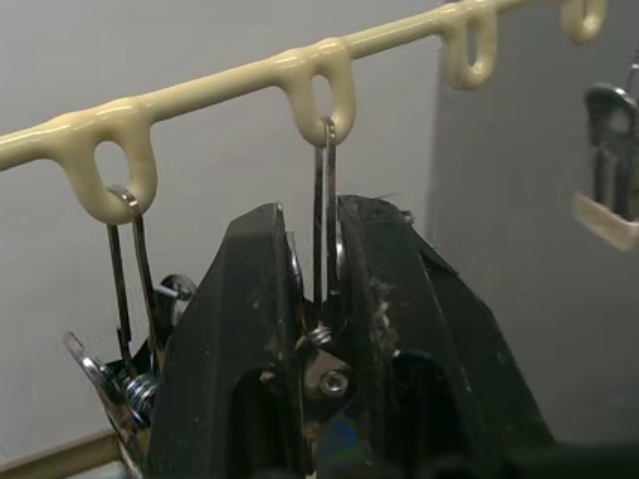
The distance from the camera to the surface at (350, 245) is 8.5 cm.
When the surface at (547, 445) and the surface at (99, 182) are compared by distance to the camera, the closer is the surface at (547, 445).
Measured from the camera, the surface at (202, 314) is 7.4 cm away.
Along the camera's viewing axis, the surface at (129, 206) is 10.8 cm out.
Measured from the camera, the surface at (371, 263) is 7.8 cm away.
The camera depth at the surface at (253, 232) is 9.0 cm.
